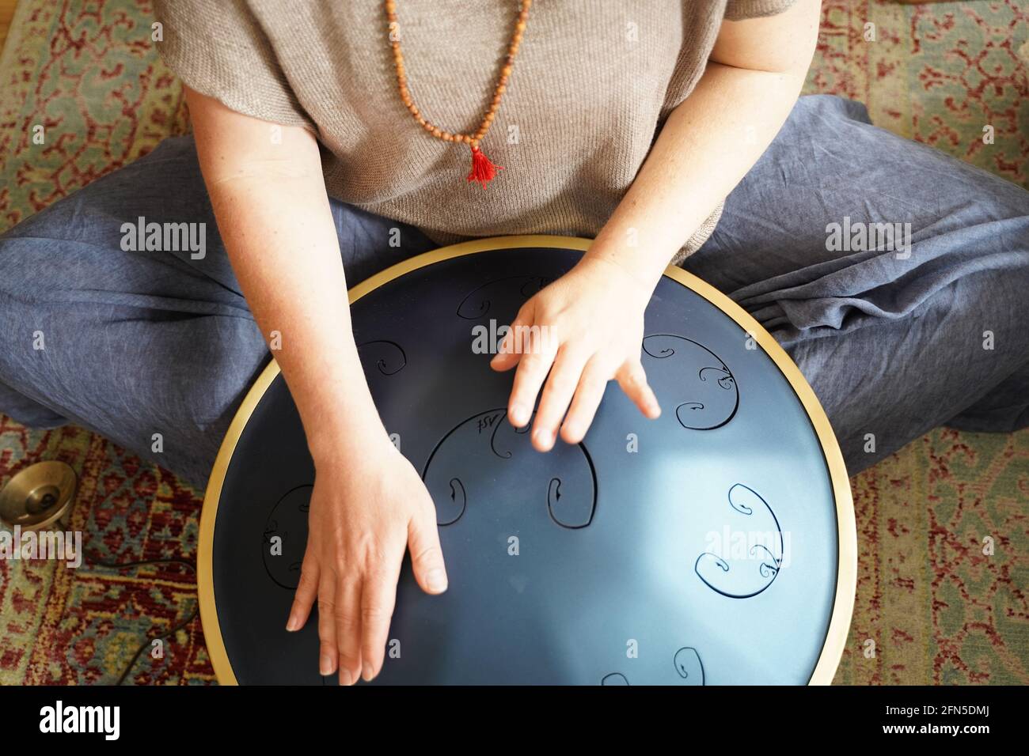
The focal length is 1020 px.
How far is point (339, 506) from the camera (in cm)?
76.5
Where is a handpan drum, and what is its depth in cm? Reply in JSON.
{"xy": [559, 519], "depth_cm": 77.9}
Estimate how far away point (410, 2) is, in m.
0.699
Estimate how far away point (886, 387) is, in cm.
92.9
